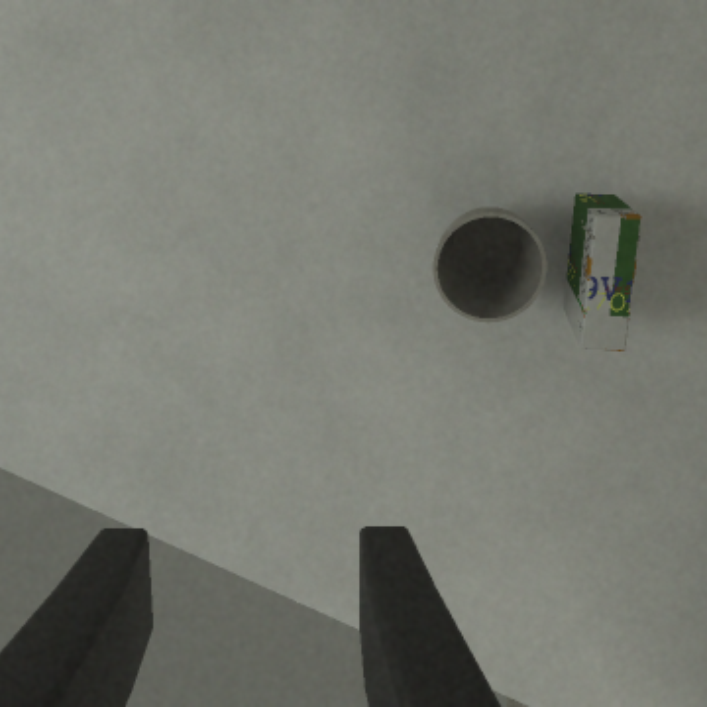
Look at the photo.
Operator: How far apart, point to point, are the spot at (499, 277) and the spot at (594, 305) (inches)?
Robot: 3.1 in.
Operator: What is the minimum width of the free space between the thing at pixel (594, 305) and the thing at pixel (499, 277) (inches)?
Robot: 0.6 in.
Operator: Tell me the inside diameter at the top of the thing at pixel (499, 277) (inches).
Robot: 1.8 in.
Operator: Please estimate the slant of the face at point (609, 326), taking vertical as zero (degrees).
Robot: 90 degrees.
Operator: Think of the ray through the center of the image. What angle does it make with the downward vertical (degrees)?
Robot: 18 degrees.
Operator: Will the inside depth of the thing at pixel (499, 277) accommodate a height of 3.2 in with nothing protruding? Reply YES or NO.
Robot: NO.
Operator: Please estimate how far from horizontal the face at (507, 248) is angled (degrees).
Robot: 0 degrees.
